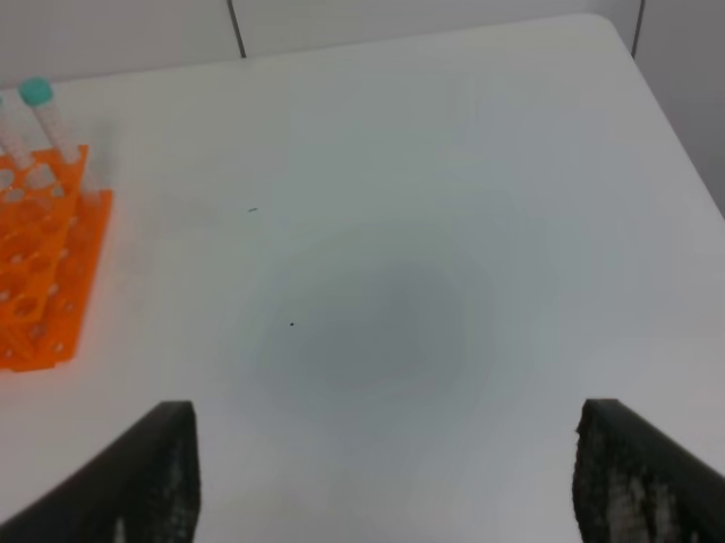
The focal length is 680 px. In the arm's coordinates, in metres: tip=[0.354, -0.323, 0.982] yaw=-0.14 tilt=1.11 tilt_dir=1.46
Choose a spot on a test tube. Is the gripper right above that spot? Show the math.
Test tube: pixel (36, 91)
Spot straight below the gripper: below the image
Error right in the image ≈ -0.234 m
Error up in the image ≈ 0.349 m
Image right, in the arm's axes = (cos(yaw), sin(yaw)) = (cos(-0.14), sin(-0.14)) = (0.990, -0.140)
Image up, in the arm's axes = (-sin(yaw), cos(yaw)) = (0.140, 0.990)
Move = error right · image right + error up · image up = -0.234 · (0.990, -0.140) + 0.349 · (0.140, 0.990) = (-0.183, 0.378) m
Target = tip + move = (0.354, -0.323) + (-0.183, 0.378) = (0.171, 0.055) m
Length of the move = √((-0.183)² + 0.378²) = 0.420 m
Lined up (within 0.02 m)? 0.420 ≥ 0.02, so no
